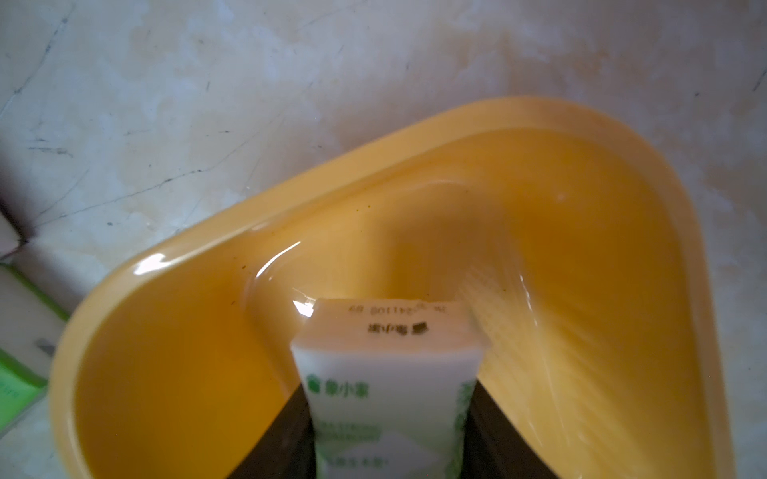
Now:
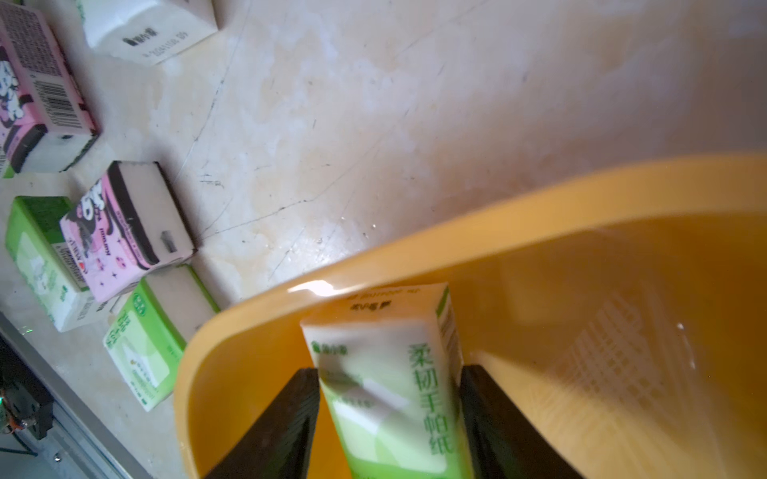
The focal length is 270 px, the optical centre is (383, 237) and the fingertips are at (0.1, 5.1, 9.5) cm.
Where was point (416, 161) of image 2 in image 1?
[322, 130]
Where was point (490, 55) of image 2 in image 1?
[381, 43]
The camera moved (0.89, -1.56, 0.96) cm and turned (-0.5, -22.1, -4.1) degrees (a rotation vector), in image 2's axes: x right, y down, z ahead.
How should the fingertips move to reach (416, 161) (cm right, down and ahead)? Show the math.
Match in image 1: (322, 130)
Lens distortion: small, but non-square pixels can throw off triangulation
Depth ≈ 10.4 cm
Right of the camera ≈ 1.3 cm
Down from the camera ≈ -2.7 cm
From the fingertips = (right, down, depth) − fingertips = (1.3, -2.7, 10.4) − (0.1, 5.1, 9.5) = (1.2, -7.8, 0.9) cm
Would closing now pinch that exact spot? no
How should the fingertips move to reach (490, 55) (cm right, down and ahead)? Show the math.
Match in image 1: (381, 43)
Lens distortion: small, but non-square pixels can throw off triangulation
Depth ≈ 8.9 cm
Right of the camera ≈ 3.5 cm
Down from the camera ≈ -5.6 cm
From the fingertips = (right, down, depth) − fingertips = (3.5, -5.6, 8.9) − (0.1, 5.1, 9.5) = (3.4, -10.7, -0.6) cm
Would closing now pinch that exact spot? no
